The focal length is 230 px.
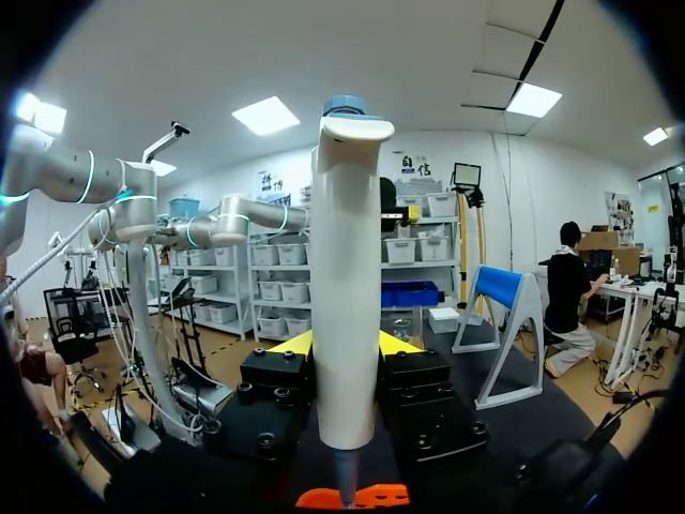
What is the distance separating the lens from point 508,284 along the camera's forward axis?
1.204 ft

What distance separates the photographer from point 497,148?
2.32 m

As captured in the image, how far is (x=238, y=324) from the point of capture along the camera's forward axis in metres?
2.79

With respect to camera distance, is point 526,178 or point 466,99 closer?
point 466,99

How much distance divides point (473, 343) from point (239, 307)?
267.7 centimetres

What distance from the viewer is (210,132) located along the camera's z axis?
7.392ft

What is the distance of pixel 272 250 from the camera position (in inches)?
98.03

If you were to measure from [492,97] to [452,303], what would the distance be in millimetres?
2269

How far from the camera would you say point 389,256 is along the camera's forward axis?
2.08 m

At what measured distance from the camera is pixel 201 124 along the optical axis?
203.3 centimetres

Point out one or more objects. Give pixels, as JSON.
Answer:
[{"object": "pipette", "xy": [345, 268]}]

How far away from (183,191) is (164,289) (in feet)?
6.63

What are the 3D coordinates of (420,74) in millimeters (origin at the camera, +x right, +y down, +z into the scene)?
(674, -1615, 1532)

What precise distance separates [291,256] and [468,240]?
205.4cm

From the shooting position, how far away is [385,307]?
2097 millimetres

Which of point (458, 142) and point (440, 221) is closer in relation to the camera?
point (440, 221)

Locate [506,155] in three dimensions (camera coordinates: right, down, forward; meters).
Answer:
(2.156, -1.268, 2.285)
